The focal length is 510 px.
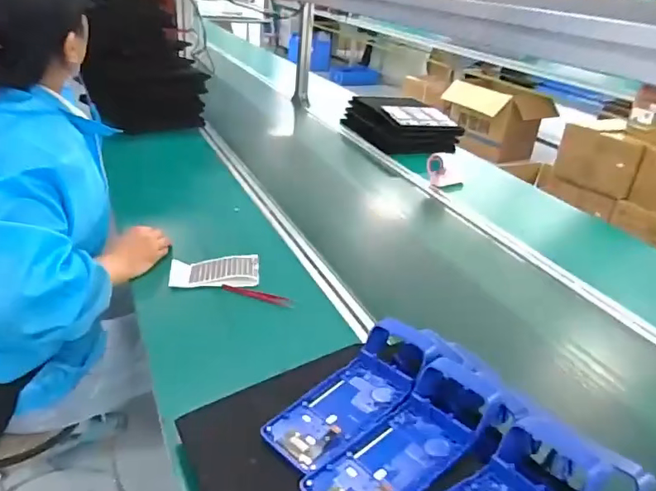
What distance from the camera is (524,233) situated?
208.4 cm

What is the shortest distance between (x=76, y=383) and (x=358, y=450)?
60.3 cm

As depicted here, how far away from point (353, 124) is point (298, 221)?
55.1 cm

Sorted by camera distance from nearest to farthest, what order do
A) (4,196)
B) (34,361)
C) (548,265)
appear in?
1. (4,196)
2. (34,361)
3. (548,265)

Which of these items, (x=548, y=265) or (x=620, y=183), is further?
(x=620, y=183)

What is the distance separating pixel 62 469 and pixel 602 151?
6.561 ft

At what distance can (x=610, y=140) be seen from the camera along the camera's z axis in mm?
1820

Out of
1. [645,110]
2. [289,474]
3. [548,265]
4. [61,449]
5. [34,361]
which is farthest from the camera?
[645,110]

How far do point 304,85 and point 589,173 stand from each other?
3.723 ft

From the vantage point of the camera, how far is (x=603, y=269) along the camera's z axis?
1824mm

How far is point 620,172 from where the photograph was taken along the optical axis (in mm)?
1823

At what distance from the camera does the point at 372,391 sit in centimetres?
59.3

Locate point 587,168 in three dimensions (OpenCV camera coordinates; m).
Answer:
(0.971, -0.291, 1.921)

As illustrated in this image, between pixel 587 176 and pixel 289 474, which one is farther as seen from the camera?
pixel 587 176

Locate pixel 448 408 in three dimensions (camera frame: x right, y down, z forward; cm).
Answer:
(13.9, 18.8, 59.2)

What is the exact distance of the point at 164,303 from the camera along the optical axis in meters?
0.804

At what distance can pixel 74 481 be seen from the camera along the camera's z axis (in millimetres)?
1335

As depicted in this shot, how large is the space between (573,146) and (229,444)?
1.859 metres

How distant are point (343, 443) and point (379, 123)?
51.74 inches

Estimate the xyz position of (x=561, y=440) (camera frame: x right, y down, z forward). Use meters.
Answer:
(0.214, 0.179, 0.476)

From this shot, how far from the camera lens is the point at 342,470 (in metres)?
0.495

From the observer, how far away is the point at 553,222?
76.72 inches

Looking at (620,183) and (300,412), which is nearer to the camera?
(300,412)
